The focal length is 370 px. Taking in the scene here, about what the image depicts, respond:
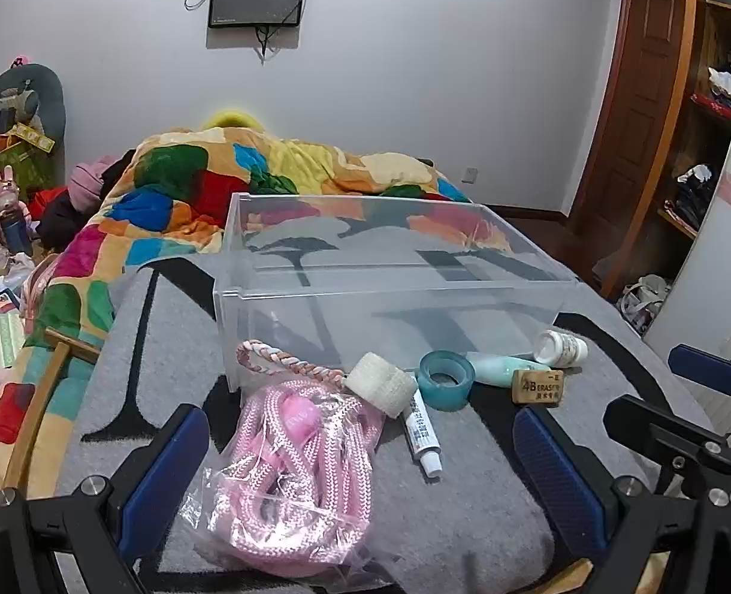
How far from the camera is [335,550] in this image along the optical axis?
126 mm

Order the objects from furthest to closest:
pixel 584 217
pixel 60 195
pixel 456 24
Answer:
pixel 584 217 > pixel 456 24 > pixel 60 195

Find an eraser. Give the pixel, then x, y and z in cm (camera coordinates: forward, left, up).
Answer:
[539, 386], at (23.4, -12.3, -6.2)

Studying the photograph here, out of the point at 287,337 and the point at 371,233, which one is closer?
the point at 287,337

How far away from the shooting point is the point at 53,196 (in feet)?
2.561

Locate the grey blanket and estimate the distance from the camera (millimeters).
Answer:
[481, 515], 164 millimeters

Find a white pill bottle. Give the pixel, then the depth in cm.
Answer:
(562, 347), 25.2 cm

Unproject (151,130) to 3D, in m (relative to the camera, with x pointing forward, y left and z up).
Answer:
(1.385, 0.999, 0.782)

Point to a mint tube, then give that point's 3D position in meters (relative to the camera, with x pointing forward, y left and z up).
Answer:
(506, 364), at (0.252, -0.103, -0.049)

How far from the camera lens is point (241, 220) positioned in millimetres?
310

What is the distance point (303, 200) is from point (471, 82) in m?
1.815

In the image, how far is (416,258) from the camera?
1.296 ft

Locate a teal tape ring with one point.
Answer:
[446, 379]

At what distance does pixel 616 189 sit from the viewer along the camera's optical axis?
1.809 m

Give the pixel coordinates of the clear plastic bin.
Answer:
[392, 280]

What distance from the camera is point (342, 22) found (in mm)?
1332

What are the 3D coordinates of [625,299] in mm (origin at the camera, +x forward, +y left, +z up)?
(1325, -1139, -8)

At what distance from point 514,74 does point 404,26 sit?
69.5cm

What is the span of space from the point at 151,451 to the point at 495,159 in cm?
227.0

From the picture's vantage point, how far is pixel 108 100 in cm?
120.3

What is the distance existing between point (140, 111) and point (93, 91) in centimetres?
28.5

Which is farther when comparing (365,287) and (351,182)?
(351,182)

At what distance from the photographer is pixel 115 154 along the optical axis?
1.372 m
